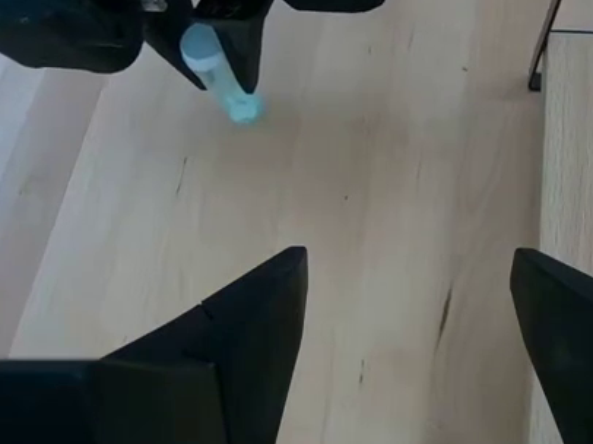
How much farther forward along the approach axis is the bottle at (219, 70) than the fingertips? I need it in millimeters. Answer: 144 millimetres
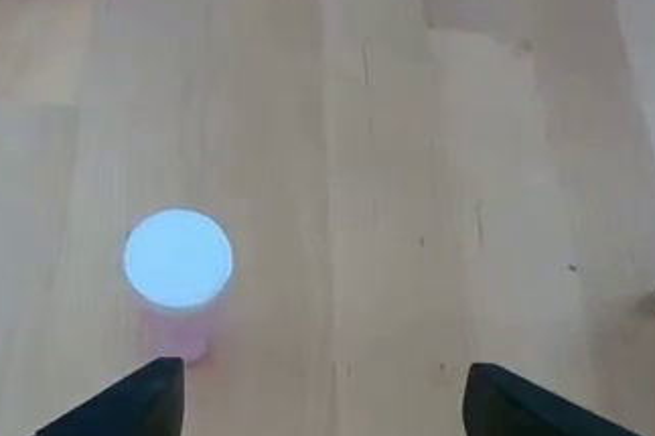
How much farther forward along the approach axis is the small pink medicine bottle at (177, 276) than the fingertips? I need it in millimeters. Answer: 52 millimetres
